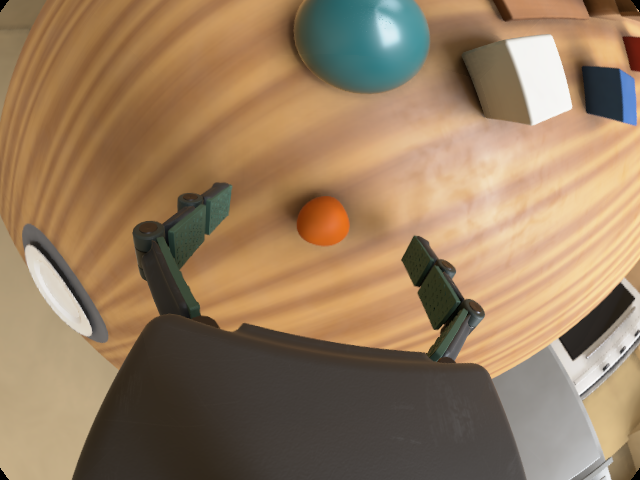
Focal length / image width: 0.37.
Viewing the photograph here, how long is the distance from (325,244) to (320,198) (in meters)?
0.035

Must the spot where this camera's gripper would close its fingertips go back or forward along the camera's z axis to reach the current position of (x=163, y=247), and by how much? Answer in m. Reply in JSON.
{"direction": "back", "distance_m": 0.088}

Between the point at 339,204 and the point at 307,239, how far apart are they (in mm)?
35

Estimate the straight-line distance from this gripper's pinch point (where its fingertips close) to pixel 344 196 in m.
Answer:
0.037

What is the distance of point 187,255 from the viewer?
110mm

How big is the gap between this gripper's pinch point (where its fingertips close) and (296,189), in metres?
0.041

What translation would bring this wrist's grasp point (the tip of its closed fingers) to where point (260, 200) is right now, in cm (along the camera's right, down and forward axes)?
(-5.2, -2.2, 2.5)

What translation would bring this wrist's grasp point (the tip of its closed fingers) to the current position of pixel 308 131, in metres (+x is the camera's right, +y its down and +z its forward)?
(-0.011, -0.071, -0.004)

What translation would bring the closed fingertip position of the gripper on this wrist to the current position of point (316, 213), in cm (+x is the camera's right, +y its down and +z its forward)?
(-0.4, -0.7, -0.5)

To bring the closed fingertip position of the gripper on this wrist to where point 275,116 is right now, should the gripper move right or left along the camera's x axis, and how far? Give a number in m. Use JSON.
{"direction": "left", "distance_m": 0.036}

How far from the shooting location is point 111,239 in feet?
0.719

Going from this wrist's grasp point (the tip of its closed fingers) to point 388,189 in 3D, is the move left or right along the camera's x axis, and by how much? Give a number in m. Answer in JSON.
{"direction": "right", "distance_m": 0.055}

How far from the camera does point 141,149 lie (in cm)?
16.9

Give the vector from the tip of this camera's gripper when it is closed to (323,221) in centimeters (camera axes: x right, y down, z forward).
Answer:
(0.0, -0.1, -0.7)

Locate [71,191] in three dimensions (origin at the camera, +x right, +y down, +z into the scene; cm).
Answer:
(-33.1, -6.5, 18.5)

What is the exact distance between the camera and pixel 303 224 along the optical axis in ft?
0.553

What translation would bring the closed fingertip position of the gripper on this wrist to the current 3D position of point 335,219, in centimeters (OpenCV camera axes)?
(0.9, -0.3, -0.6)

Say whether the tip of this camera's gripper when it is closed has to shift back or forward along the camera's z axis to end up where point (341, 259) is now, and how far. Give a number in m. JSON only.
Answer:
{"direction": "forward", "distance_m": 0.052}

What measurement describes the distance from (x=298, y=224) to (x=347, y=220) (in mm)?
36

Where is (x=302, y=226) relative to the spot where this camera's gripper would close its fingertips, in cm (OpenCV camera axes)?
(-1.5, 0.2, -0.1)
